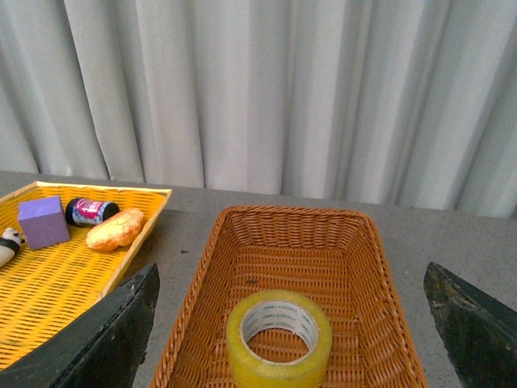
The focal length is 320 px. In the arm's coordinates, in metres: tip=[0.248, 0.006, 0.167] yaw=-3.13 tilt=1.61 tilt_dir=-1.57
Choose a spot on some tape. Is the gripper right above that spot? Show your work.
Tape: at (270, 309)
Spot straight below the gripper: below the picture
Gap right in the picture ≈ 0.001 m
Gap up in the picture ≈ 0.192 m
Picture right, in the arm's axes = (cos(yaw), sin(yaw)) = (cos(-3.13), sin(-3.13)) = (-1.000, -0.012)
Picture up, in the arm's axes = (-sin(yaw), cos(yaw)) = (0.012, -1.000)
Move = gap right × picture right + gap up × picture up = 0.001 × (-1.000, -0.012) + 0.192 × (0.012, -1.000) = (0.001, -0.192) m
Target = tip + move = (0.248, 0.006) + (0.001, -0.192) = (0.249, -0.186) m
Distance to move = √(0.001² + (-0.192)²) = 0.192 m
Lined up (within 0.02 m)? 0.192 ≥ 0.02, so no
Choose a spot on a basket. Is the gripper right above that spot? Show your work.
Basket: at (321, 254)
Spot straight below the gripper: below the picture
Gap right in the picture ≈ 0.087 m
Gap up in the picture ≈ 0.329 m
Picture right, in the arm's axes = (cos(yaw), sin(yaw)) = (cos(-3.13), sin(-3.13)) = (-1.000, -0.012)
Picture up, in the arm's axes = (-sin(yaw), cos(yaw)) = (0.012, -1.000)
Move = gap right × picture right + gap up × picture up = 0.087 × (-1.000, -0.012) + 0.329 × (0.012, -1.000) = (-0.083, -0.330) m
Target = tip + move = (0.248, 0.006) + (-0.083, -0.330) = (0.165, -0.324) m
Distance to move = √((-0.083)² + (-0.330)²) = 0.340 m
Lined up (within 0.02 m)? 0.340 ≥ 0.02, so no
